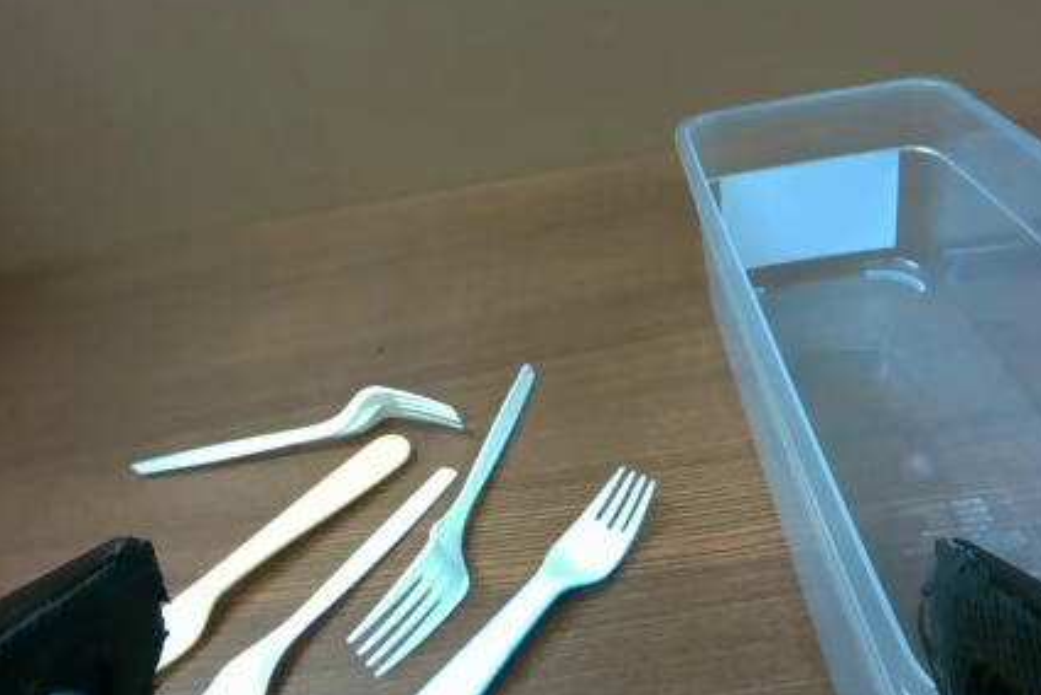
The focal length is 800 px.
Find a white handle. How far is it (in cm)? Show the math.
Location: (374, 465)
Edge pixels: (198, 595), (404, 440)
Size in pixels = √((404 - 198)² + (595 - 440)²) = 258 px
Real size ≈ 10.6 cm
Depth = focal length × real size / size in pixels = 800 × 10.6 / 258 = 32.9 cm
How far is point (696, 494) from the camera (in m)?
0.319
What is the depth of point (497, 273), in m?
0.498
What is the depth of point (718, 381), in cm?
37.5
